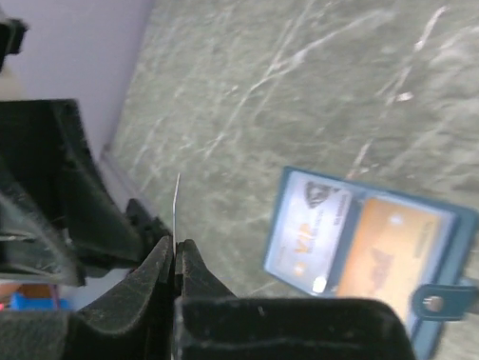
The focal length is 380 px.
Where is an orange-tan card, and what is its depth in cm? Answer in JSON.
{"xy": [396, 234], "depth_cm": 26.0}
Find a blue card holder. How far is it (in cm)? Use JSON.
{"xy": [440, 296], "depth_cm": 23.0}
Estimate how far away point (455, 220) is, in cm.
23.6
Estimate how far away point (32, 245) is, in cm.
20.3
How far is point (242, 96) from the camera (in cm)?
42.7
